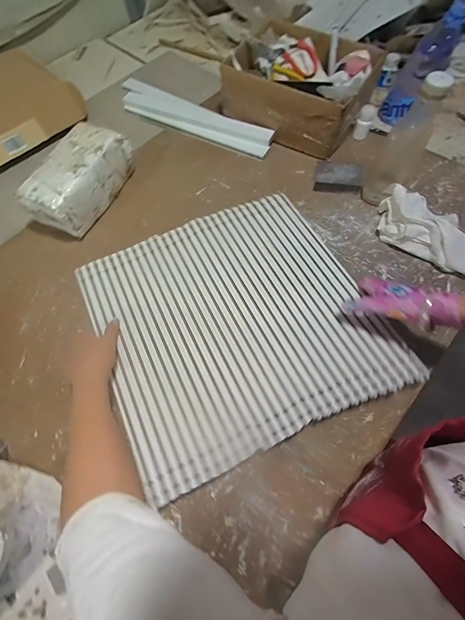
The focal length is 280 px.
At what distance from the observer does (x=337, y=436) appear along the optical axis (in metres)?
0.431

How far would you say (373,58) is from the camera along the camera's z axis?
68.7 cm

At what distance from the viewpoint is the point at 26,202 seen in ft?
1.754

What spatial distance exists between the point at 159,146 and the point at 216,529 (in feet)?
2.717

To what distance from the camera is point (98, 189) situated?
23.23 inches

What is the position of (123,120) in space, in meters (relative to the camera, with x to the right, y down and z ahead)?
(-0.305, -0.528, 0.767)

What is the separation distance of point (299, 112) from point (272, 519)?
30.71 inches

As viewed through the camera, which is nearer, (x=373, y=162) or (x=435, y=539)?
(x=435, y=539)

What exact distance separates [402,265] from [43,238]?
0.752m

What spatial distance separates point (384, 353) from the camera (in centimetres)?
43.7

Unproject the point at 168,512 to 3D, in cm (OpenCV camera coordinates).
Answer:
(-9.3, 29.5, 40.1)

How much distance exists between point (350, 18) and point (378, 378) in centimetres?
104.1

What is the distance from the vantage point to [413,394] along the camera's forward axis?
0.445 meters

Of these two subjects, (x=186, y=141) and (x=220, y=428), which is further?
(x=186, y=141)

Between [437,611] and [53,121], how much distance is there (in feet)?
3.399

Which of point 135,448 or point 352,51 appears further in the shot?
point 352,51

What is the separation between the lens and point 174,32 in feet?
3.219

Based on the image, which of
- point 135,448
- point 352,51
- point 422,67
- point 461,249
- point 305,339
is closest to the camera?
point 135,448

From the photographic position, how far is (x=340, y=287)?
48.7 cm

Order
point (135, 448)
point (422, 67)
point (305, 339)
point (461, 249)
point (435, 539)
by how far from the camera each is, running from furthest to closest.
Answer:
point (422, 67), point (461, 249), point (305, 339), point (135, 448), point (435, 539)

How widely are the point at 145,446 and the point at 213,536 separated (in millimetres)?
157

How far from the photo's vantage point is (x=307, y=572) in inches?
8.71

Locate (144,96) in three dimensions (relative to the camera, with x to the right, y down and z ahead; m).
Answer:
(-0.250, -0.604, 0.779)
